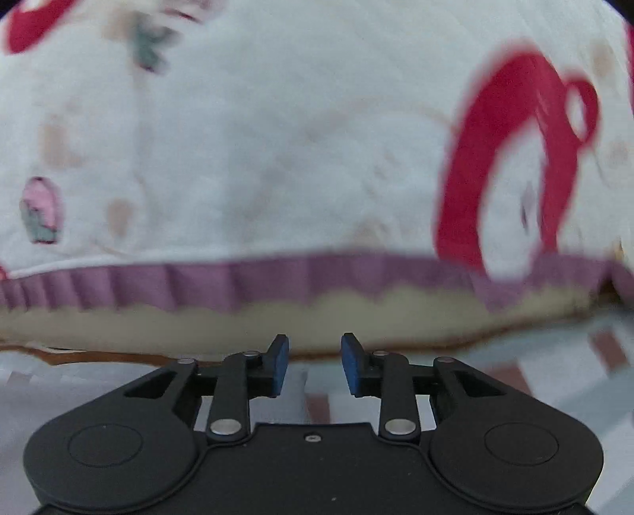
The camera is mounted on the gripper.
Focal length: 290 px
the quilt @ (277, 138) z distance from camera	17.8 cm
point (299, 113) depth from viewpoint	16.9 cm
distance camera to point (240, 67)	14.8 cm
depth reading for point (149, 255)	22.5 cm
true distance the quilt @ (277, 138) to point (102, 104)	13.7 cm
lens-to-point (102, 104) distance	14.8 cm
